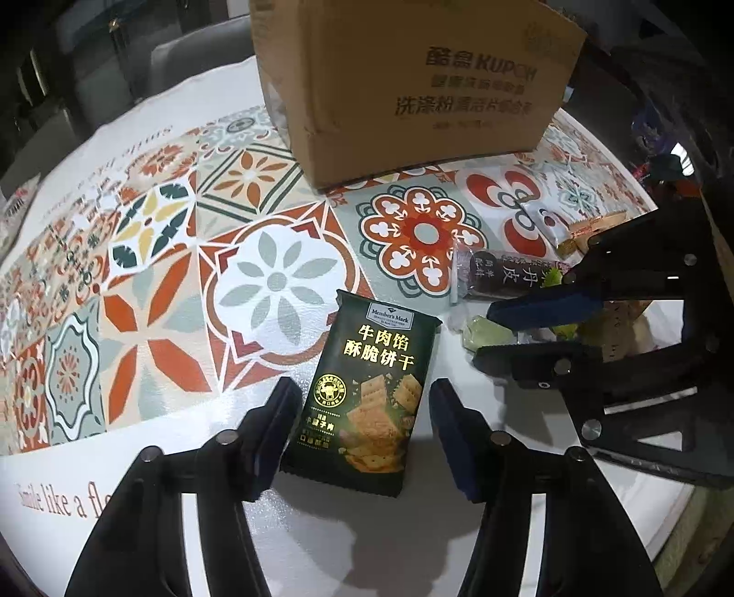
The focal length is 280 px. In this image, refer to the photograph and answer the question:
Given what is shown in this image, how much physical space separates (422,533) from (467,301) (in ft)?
0.395

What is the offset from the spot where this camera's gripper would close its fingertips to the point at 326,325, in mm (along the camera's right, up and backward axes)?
(-18, 28, -7)

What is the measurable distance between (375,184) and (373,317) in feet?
0.339

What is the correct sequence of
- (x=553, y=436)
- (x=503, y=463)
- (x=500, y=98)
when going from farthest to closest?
1. (x=500, y=98)
2. (x=553, y=436)
3. (x=503, y=463)

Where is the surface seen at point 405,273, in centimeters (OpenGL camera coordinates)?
(2.2, 2.1, -15.0)

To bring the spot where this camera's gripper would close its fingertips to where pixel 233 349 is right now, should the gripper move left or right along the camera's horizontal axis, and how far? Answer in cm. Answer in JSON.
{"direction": "left", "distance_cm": 6.5}

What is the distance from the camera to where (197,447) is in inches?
4.31

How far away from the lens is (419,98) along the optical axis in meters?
0.126

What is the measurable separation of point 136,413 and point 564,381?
7.99 inches

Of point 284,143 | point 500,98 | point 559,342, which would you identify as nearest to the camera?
point 559,342

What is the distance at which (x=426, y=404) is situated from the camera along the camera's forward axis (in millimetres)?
123

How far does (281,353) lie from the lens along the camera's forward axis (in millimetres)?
131

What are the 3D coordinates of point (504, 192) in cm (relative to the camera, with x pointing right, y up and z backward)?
(10.8, 9.2, -18.4)

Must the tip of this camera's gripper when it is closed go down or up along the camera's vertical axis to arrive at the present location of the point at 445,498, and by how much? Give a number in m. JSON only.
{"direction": "down", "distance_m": 0.051}

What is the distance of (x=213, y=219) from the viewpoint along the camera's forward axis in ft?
0.538

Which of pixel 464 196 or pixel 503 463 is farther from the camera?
pixel 464 196

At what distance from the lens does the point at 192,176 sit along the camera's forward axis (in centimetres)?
18.4

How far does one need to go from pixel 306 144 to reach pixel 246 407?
0.464ft

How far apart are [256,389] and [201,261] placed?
0.088 metres

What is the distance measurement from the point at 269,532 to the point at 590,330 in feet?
0.652

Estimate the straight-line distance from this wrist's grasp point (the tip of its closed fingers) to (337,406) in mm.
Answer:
22

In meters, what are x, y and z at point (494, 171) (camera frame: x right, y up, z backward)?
(0.108, 0.116, -0.194)

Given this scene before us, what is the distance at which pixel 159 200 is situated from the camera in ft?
0.572

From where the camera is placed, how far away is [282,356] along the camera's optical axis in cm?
13.0

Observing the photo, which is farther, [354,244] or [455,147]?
[455,147]

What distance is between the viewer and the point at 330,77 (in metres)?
0.098

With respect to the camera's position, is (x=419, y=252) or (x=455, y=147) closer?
(x=419, y=252)
